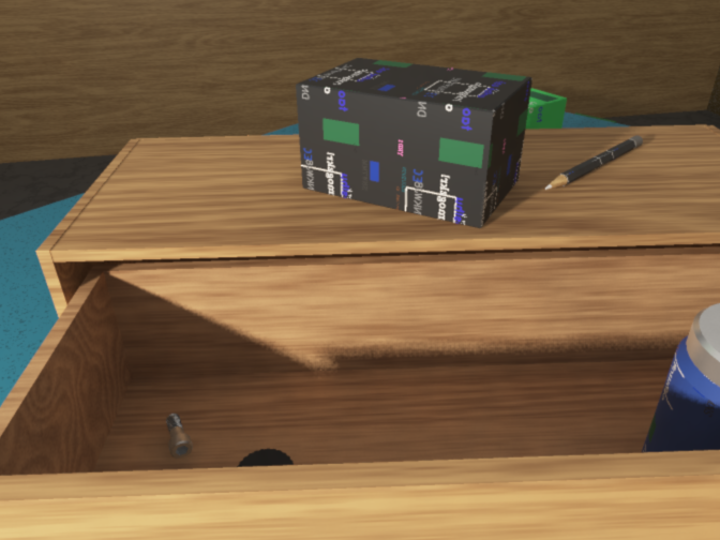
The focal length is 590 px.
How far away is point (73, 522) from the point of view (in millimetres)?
198

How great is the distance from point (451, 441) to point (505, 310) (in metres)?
0.088

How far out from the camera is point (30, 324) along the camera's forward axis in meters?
0.645

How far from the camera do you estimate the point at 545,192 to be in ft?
1.199

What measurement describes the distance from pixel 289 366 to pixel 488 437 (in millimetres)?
133

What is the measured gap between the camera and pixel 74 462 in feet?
1.002

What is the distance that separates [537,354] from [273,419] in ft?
0.577

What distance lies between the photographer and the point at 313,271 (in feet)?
1.156

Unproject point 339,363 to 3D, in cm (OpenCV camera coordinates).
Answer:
(-1.4, 6.2, 39.1)

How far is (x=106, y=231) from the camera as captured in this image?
1.078 ft

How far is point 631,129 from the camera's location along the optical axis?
0.461m

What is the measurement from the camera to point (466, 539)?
0.211m

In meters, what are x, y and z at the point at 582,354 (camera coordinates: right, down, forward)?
(0.147, 0.056, 0.394)

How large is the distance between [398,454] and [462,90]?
20.5 centimetres

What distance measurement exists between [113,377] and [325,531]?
20.6cm

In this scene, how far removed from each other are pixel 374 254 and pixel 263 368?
16.6 cm

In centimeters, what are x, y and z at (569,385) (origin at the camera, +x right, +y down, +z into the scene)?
(13.4, 7.4, 38.0)

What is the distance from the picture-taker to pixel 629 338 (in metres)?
0.388
